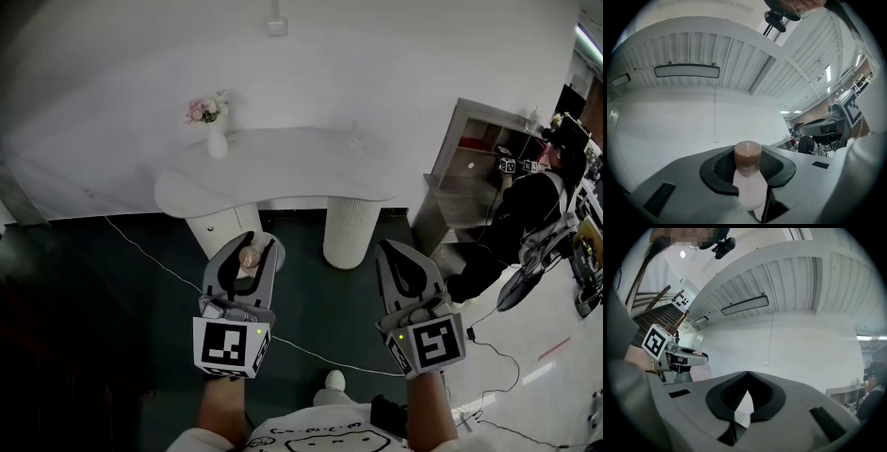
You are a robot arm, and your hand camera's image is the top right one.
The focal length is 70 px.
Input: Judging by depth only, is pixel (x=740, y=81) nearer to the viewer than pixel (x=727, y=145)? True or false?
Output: false
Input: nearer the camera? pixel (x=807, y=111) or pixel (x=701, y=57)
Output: pixel (x=701, y=57)
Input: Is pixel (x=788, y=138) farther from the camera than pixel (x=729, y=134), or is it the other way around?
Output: pixel (x=788, y=138)
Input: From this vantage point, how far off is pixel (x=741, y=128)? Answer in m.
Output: about 1.27 meters
